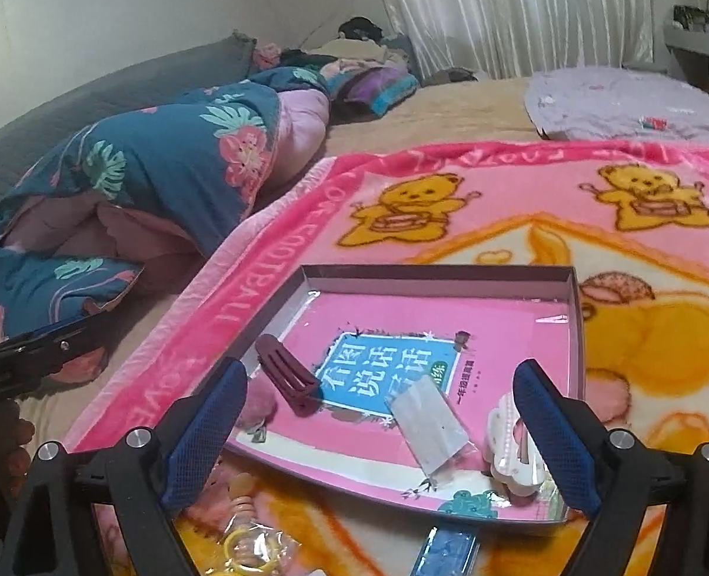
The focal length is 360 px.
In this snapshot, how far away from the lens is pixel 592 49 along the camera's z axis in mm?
1703

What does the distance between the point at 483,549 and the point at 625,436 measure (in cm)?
15.8

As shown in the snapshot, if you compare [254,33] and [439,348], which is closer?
[439,348]

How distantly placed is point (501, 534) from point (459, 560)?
0.038 m

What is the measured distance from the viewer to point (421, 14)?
6.606 feet

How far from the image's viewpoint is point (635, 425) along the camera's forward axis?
0.184 metres

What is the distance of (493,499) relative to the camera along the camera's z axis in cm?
18.8

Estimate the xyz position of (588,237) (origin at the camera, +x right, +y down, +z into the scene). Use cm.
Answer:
(27.2, -5.5, 35.5)

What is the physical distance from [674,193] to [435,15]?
245.3 centimetres

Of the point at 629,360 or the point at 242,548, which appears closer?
the point at 242,548

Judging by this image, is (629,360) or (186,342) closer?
(629,360)

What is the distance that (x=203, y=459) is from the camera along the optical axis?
8.7cm

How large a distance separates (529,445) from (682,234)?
345 mm

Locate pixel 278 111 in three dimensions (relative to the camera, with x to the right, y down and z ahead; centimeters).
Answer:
(-15.8, -35.1, 65.3)

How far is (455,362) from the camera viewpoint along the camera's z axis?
11.25 inches

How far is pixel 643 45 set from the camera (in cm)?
148.8

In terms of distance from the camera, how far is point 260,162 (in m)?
0.605
